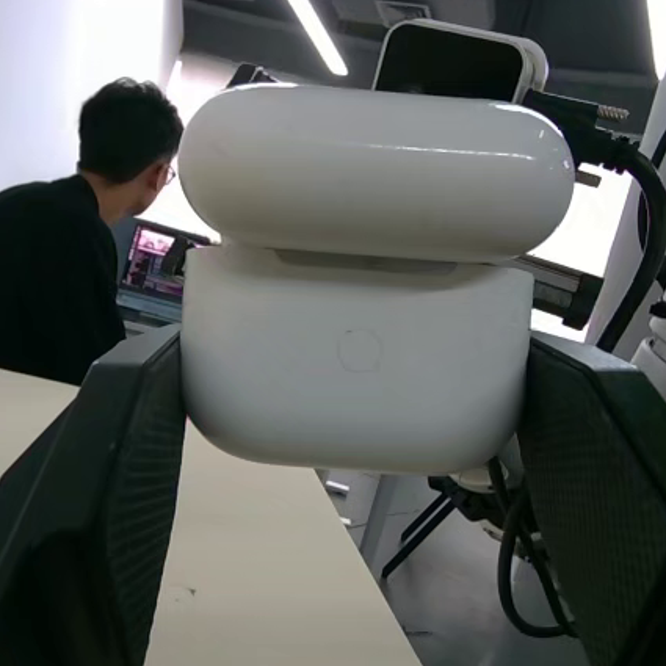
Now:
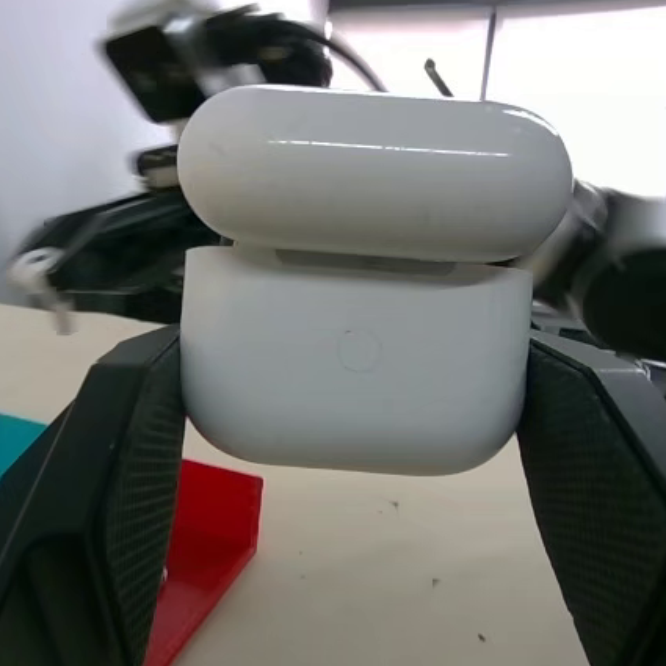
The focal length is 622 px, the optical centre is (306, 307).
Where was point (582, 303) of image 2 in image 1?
hidden
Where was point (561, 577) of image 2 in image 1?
on the gripper
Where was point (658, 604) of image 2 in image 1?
on the gripper
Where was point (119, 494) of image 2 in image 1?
on the gripper
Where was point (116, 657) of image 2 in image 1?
on the gripper
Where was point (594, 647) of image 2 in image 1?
on the gripper
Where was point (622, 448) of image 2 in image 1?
on the gripper
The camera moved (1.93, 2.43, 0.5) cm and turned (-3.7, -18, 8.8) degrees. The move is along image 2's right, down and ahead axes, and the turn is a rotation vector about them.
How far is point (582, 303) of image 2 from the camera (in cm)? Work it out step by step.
Same point in image 1: hidden, so can't triangulate
Depth by eye ≈ 29.8 cm
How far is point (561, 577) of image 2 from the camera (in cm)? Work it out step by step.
Same point in image 1: it moves with the camera, so can't triangulate
Depth by eye ≈ 7.6 cm
